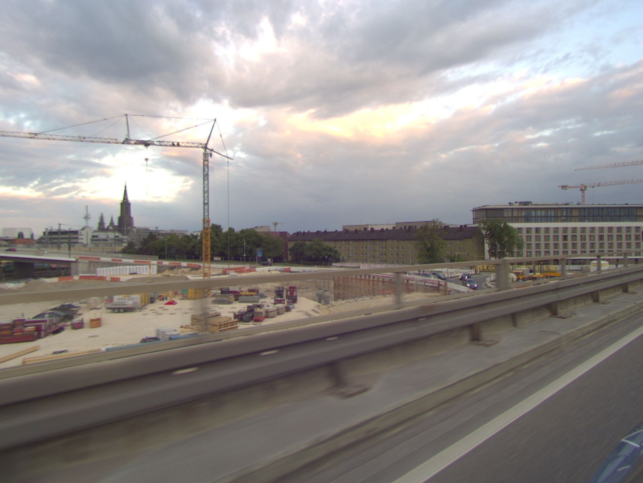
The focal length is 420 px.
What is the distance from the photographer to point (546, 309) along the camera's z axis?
714 cm

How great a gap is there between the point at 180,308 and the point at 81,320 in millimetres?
13369

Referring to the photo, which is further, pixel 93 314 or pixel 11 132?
pixel 11 132

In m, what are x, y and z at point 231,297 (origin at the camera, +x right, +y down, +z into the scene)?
(-13.47, 8.05, 61.12)

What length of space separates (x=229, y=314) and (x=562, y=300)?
47.2 metres

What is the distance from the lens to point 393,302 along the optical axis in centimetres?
7185

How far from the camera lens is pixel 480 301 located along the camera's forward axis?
200 feet

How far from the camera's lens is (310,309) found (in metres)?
56.6

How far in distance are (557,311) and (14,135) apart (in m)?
94.9

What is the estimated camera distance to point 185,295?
7032cm

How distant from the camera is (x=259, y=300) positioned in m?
61.8

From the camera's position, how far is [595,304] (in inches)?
326

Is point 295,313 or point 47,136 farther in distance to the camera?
point 47,136

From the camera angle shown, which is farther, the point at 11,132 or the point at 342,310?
the point at 11,132

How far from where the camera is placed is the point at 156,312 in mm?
53440

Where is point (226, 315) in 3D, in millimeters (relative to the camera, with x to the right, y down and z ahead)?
(-10378, 7703, 44568)

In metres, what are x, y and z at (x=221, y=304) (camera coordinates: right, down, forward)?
(-14.54, 8.76, 59.29)

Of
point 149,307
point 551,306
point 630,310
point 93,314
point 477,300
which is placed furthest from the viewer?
point 477,300

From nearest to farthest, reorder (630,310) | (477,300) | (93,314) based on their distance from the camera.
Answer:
(630,310), (93,314), (477,300)

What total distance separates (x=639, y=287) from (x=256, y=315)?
40.3m

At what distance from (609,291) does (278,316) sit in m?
43.2

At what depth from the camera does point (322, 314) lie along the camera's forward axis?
5695 cm

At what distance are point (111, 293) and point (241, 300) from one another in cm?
1919
